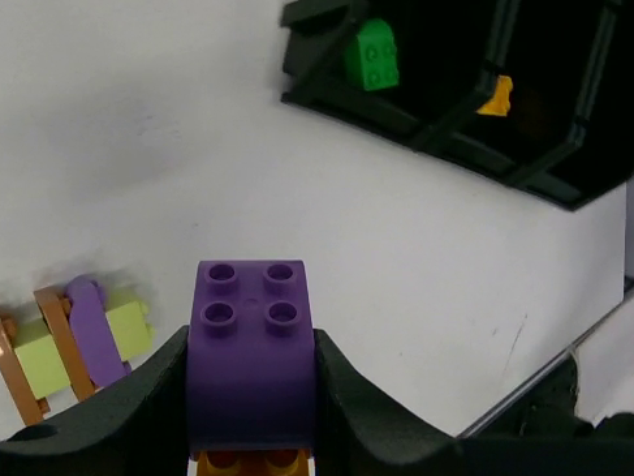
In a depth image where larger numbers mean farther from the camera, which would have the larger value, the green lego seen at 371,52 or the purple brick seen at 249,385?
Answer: The green lego.
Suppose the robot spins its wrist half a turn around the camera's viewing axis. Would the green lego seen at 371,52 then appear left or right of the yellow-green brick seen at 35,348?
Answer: Left.
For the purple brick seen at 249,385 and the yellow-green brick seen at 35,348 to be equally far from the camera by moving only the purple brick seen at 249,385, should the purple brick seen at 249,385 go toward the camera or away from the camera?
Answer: Away from the camera.
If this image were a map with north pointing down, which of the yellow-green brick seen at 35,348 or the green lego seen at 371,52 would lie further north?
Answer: The yellow-green brick.
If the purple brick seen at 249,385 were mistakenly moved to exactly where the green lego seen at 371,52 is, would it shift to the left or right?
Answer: Right.
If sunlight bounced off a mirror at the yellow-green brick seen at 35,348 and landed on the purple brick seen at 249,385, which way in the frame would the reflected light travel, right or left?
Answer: Right.
